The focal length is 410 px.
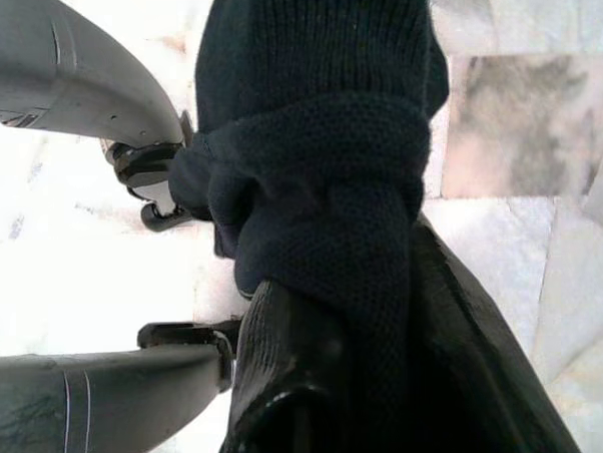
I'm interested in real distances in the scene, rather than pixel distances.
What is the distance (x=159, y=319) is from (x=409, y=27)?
2.571 ft

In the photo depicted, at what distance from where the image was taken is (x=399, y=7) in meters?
0.062

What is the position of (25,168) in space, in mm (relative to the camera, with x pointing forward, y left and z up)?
(827, 563, 118)

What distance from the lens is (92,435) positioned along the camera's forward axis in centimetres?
24.0

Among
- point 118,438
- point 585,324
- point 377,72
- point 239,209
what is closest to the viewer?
point 377,72

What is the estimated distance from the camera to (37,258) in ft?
2.615

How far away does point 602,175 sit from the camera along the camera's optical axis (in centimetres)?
78.5

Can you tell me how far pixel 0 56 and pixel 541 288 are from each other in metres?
0.836

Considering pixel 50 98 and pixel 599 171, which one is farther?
pixel 599 171

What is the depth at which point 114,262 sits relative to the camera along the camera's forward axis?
0.785 meters

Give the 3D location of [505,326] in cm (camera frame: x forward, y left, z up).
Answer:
(6.2, -3.1, -1.5)

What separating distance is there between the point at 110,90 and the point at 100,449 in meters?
0.244

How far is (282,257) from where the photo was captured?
6.5 cm

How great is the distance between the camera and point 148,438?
28.7cm

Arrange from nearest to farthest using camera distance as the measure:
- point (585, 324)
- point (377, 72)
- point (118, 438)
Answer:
point (377, 72) → point (118, 438) → point (585, 324)

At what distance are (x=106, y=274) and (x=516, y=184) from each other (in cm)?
81.1

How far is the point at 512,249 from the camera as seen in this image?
765mm

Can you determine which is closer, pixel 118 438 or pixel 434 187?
pixel 118 438

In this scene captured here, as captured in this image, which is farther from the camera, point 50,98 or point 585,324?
point 585,324

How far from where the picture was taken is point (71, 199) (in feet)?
2.657

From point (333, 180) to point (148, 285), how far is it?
779mm

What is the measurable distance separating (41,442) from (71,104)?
21.2 cm

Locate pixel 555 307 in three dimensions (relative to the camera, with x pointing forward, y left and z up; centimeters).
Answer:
(74.6, -46.9, -14.9)
